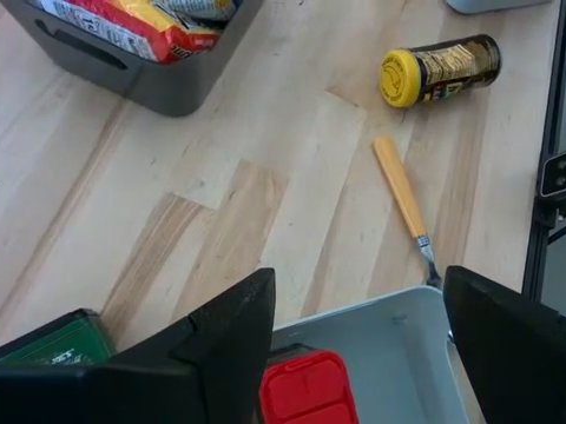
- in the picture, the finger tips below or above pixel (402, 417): above
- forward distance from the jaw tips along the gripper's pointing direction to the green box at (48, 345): 83 mm
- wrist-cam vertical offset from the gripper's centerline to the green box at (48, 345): 90 mm down
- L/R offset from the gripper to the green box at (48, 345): 172 mm to the left
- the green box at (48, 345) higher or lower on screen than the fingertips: lower
